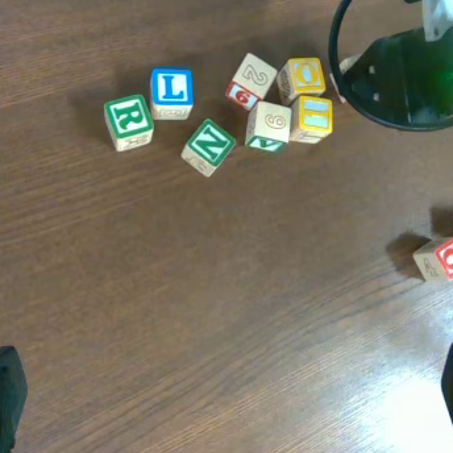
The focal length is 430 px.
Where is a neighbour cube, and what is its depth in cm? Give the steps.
Location: (211, 144)
Endpoints: (193, 167), (223, 130)
Apparent size = √((223 − 193)² + (167 − 130)²) = 48 px
Actual size ≈ 3.9 cm
Distance = focal length × actual size ÷ apparent size = 430 × 3.9 ÷ 48 = 34.9 cm
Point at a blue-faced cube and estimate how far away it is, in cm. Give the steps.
Location: (173, 92)
Endpoints: (171, 69), (171, 119)
Apparent size = 119 − 69 = 50 px
Actual size ≈ 3.9 cm
Distance = focal length × actual size ÷ apparent size = 430 × 3.9 ÷ 50 = 33.5 cm
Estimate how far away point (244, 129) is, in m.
0.38
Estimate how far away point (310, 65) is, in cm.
36.6
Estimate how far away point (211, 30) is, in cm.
38.4
